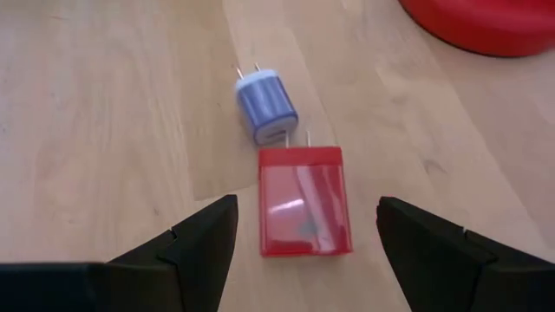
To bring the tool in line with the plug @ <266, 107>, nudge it left.
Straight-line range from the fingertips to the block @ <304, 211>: 25 mm.
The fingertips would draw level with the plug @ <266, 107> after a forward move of 60 mm.
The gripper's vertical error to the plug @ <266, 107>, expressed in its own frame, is 27 mm up.
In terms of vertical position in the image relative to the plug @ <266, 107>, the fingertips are further down.
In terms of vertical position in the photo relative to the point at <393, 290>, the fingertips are further up.
